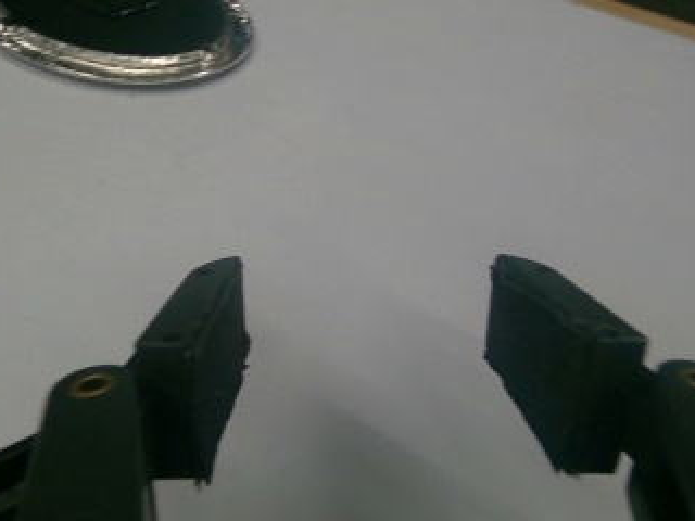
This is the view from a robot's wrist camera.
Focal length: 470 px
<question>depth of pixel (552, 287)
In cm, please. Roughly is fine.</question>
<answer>8</answer>
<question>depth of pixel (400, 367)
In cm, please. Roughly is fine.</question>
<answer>14</answer>
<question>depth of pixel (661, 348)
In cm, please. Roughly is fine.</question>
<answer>17</answer>
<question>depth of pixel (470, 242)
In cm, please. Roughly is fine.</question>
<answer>18</answer>
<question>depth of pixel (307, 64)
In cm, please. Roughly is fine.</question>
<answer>25</answer>
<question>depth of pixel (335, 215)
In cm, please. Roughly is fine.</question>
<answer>18</answer>
